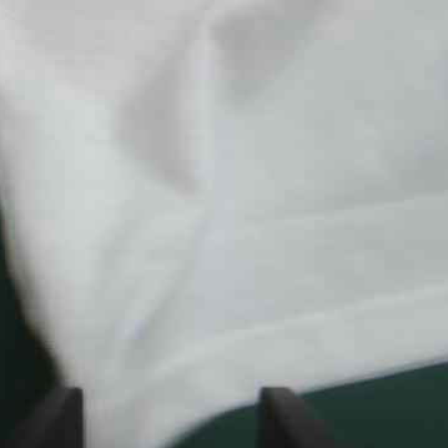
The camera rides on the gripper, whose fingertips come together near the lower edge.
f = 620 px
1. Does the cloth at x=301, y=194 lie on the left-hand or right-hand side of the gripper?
Right
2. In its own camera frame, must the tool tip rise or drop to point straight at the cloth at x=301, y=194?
Up
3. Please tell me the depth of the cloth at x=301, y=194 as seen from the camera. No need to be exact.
Around 18 cm
